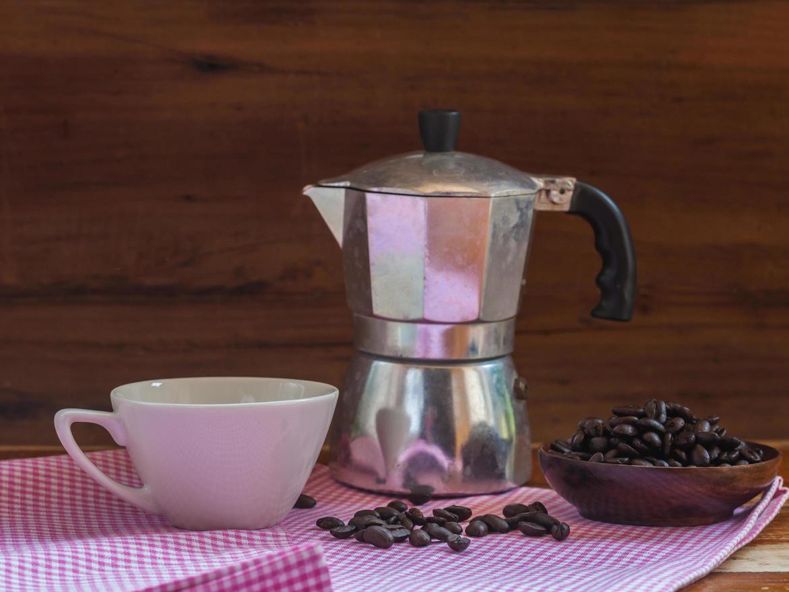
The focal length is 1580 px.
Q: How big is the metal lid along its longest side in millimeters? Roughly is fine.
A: ~95mm.
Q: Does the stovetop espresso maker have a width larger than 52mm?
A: Yes.
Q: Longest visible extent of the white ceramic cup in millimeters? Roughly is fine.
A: ~101mm.
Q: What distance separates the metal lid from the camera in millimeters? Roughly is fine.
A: ~690mm.
